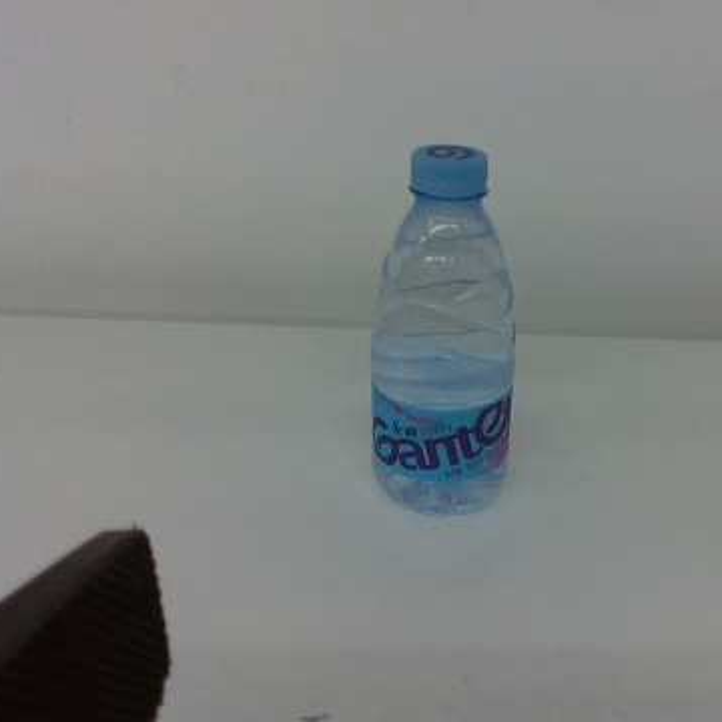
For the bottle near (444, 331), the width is 6.2 cm.
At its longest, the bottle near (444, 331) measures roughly 16.8 cm.
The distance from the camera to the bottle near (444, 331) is 38.9 cm.
